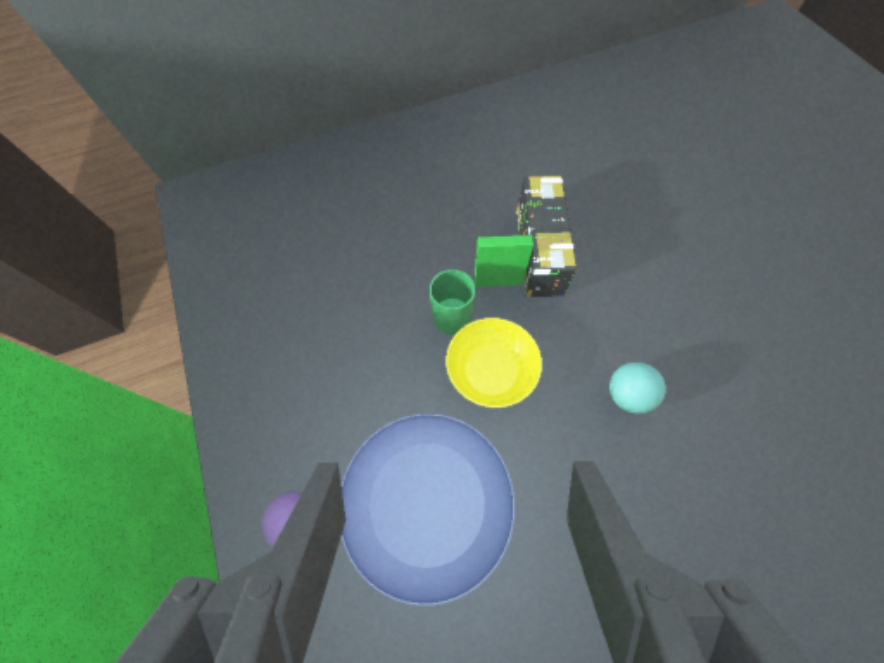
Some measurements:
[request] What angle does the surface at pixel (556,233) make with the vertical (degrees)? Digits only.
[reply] 90
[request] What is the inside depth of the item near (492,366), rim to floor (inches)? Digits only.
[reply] 0.9
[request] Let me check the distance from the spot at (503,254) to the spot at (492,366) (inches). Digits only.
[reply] 4.1
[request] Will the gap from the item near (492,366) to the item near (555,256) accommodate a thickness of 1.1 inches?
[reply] Yes
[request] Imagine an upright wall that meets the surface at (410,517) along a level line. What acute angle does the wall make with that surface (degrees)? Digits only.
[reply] 90
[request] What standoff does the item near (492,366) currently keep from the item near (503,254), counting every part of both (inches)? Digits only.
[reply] 1.9
